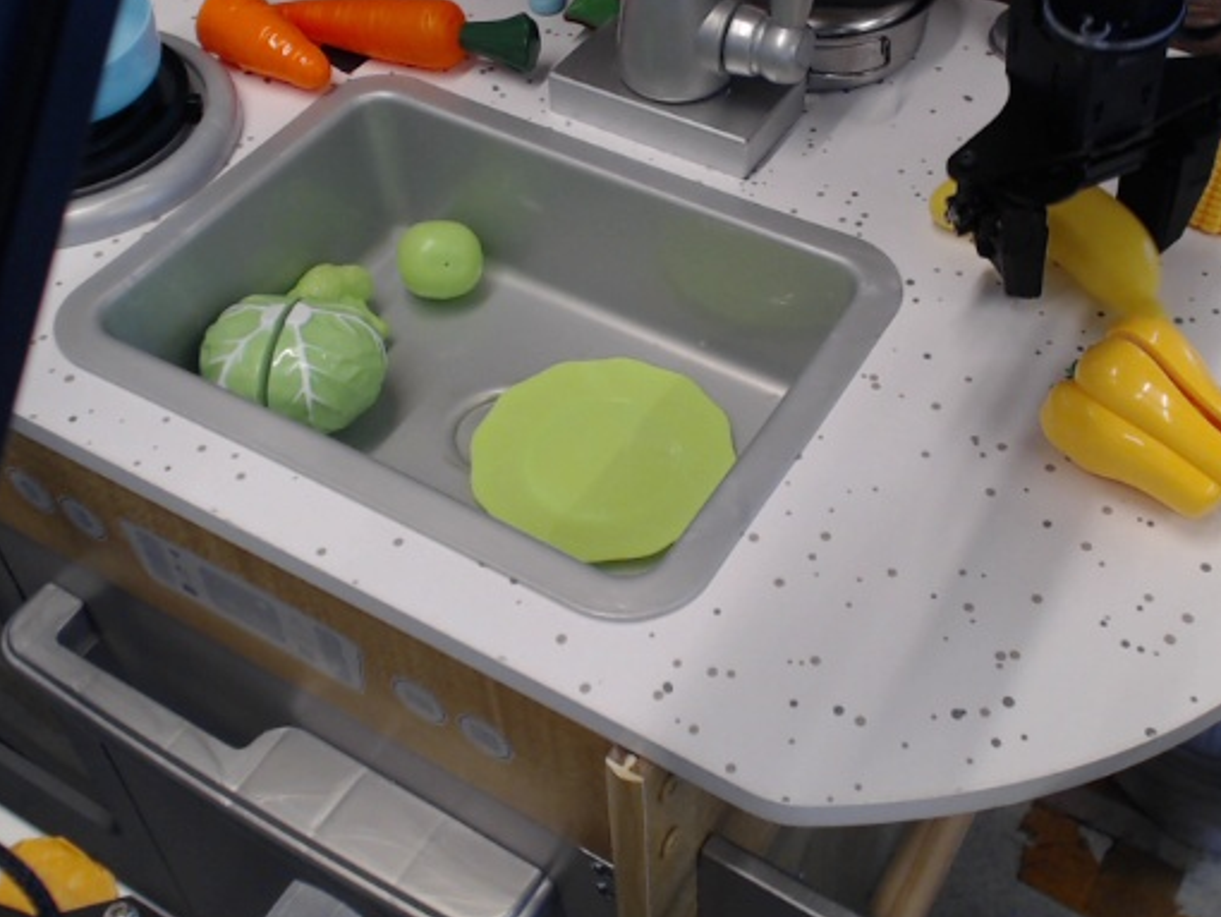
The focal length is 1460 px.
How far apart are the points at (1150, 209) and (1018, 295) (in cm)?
5.7
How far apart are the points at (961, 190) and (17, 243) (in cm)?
34.1
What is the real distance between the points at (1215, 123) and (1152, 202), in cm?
3.9
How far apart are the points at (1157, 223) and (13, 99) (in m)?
0.419
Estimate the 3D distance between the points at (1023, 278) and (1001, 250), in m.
0.020
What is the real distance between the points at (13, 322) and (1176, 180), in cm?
39.5
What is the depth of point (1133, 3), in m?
0.402
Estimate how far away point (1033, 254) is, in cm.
47.3
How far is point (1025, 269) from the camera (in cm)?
47.9
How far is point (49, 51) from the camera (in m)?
0.147
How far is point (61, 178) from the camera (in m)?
0.155
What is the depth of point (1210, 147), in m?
0.466
